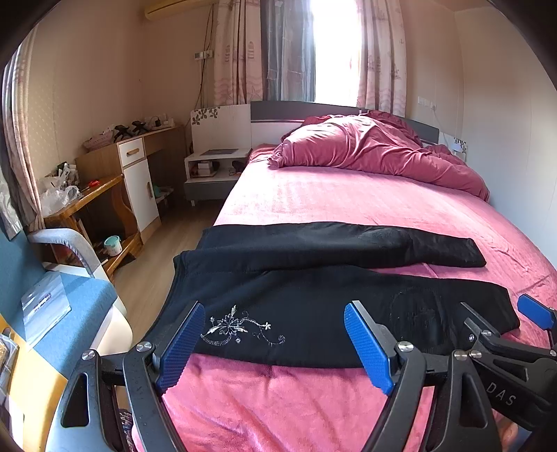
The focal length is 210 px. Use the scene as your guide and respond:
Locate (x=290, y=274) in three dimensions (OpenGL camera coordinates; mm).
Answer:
(31, -58, -395)

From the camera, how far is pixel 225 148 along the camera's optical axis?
1.74 metres

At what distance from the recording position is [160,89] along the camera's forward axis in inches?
57.82

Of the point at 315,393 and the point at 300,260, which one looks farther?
the point at 300,260

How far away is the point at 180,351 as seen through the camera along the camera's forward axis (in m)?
0.08

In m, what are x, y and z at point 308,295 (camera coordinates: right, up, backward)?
(0.058, -0.090, -0.356)

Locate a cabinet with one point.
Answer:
(132, 167)

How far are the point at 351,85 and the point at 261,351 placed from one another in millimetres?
2030

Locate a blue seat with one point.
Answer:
(87,305)

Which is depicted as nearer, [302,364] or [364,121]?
[302,364]

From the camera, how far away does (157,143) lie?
1486 millimetres

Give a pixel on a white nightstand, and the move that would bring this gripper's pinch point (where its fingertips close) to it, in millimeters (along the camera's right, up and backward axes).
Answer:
(212, 167), offset (-513, 668, -1538)

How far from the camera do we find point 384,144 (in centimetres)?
105.8

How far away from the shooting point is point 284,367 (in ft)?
0.84

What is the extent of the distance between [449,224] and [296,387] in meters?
0.78

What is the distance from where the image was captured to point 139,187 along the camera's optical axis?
3.954 ft

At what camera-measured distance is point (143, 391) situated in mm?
47

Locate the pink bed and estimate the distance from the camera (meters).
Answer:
(348, 194), 0.780 meters

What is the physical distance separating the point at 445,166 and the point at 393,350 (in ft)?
4.84

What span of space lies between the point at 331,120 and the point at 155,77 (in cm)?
175.5

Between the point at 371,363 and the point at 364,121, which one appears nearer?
the point at 371,363
